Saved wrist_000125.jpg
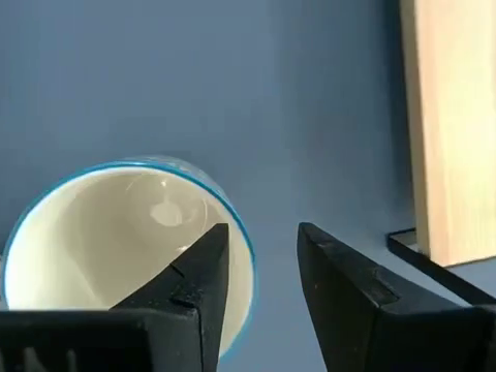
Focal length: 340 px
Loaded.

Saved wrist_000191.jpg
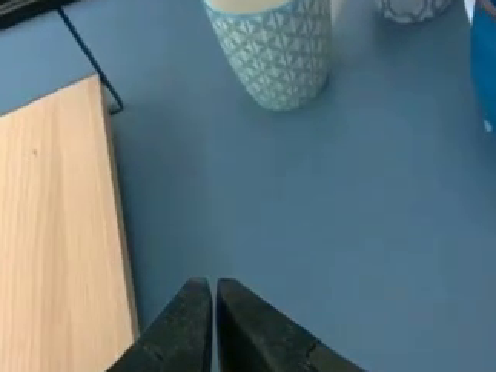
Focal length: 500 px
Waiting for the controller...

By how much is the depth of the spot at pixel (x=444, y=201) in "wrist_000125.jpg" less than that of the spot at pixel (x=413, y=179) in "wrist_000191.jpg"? 161 millimetres
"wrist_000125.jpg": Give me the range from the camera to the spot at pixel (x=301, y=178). Approx. 218 millimetres
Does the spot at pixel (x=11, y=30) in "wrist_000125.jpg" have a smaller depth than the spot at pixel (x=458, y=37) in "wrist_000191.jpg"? Yes
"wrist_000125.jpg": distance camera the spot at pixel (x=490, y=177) Approx. 189 millimetres
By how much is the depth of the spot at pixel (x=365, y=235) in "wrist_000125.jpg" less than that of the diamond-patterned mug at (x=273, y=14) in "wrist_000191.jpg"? 89 millimetres
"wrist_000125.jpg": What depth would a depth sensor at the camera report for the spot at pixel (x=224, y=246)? Approx. 89 millimetres
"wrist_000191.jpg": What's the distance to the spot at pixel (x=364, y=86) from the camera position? Approx. 400 millimetres
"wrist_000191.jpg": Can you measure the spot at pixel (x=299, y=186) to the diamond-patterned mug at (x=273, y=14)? Approx. 118 millimetres
